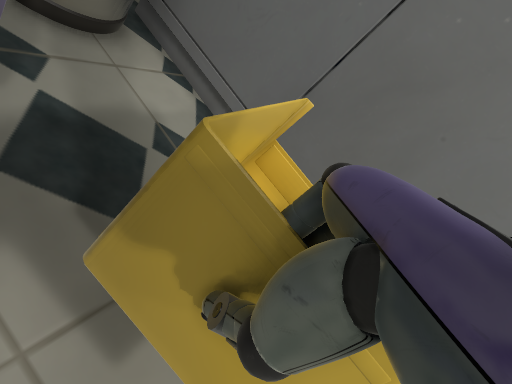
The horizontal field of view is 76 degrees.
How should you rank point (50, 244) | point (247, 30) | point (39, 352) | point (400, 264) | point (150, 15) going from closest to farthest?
point (400, 264) < point (39, 352) < point (50, 244) < point (247, 30) < point (150, 15)

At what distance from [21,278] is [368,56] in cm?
49.4

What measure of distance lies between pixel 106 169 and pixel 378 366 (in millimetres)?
344

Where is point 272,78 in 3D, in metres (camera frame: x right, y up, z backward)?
(0.028, 0.192, -0.559)

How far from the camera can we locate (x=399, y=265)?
2.76 inches

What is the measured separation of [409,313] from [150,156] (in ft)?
1.400

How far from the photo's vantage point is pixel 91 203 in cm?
34.3

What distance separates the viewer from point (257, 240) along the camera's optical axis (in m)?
0.148

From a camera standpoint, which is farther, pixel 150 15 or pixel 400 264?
pixel 150 15

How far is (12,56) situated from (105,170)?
0.172 metres

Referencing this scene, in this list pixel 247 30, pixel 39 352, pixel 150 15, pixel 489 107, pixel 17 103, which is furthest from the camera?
pixel 150 15

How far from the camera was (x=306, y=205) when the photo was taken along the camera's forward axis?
5.38 inches

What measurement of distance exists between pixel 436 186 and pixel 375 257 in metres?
0.469

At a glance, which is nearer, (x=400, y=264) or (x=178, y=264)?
(x=400, y=264)

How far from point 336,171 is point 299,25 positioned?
47.1cm

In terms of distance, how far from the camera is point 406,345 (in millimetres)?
61

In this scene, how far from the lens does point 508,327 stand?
0.051 m

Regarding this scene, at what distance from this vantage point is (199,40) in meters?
0.604

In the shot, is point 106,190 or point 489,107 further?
point 489,107

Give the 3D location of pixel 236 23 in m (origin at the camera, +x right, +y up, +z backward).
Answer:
(-0.033, 0.288, -0.564)

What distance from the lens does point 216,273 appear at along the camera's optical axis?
0.163 m

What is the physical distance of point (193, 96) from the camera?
2.057ft

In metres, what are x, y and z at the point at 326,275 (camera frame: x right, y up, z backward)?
(0.017, -0.021, -0.082)
